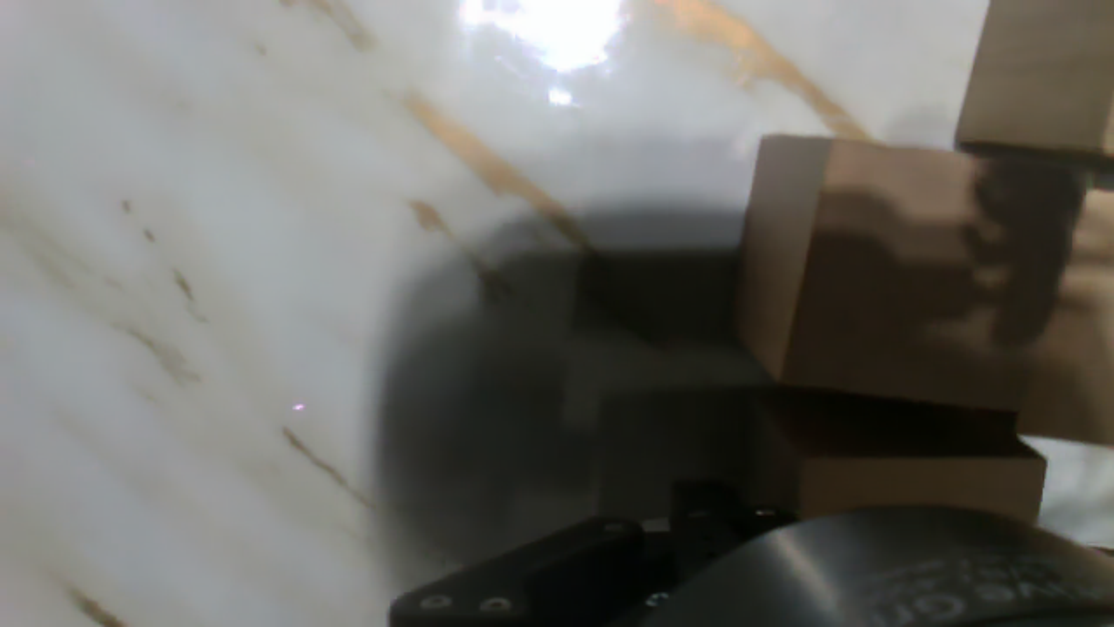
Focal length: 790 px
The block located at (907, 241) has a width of 3.0 in.
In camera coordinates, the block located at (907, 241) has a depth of 6.9 in.
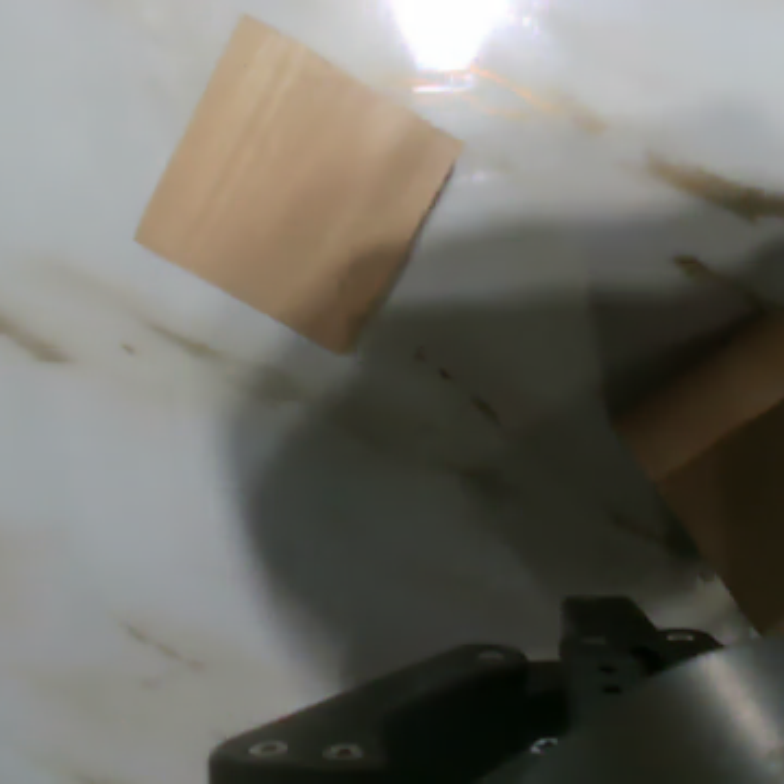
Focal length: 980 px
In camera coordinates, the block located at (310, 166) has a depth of 9.2 in.
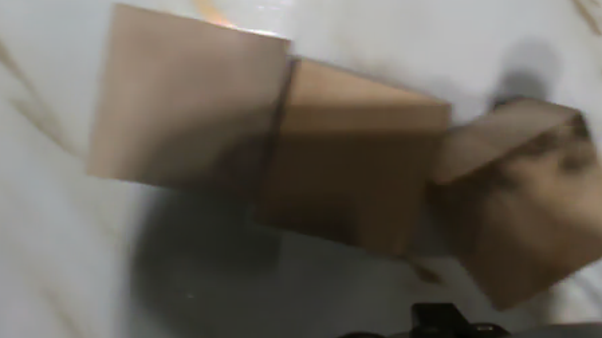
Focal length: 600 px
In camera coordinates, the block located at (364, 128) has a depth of 8.3 in.
